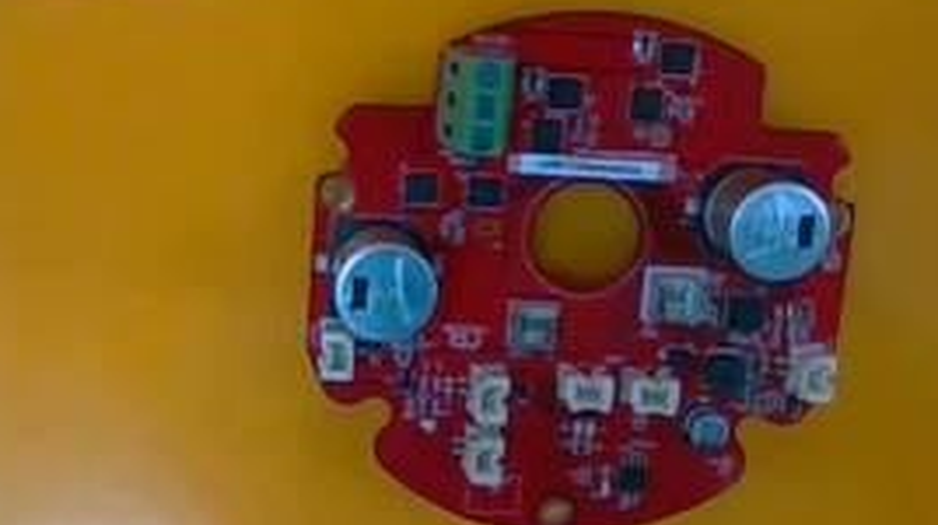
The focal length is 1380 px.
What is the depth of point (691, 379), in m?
0.234
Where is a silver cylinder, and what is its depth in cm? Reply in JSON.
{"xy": [757, 222], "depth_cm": 21.5}
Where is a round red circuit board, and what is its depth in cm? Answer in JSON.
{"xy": [442, 267], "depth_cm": 22.9}
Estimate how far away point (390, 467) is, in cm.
23.8
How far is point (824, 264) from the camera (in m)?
0.229
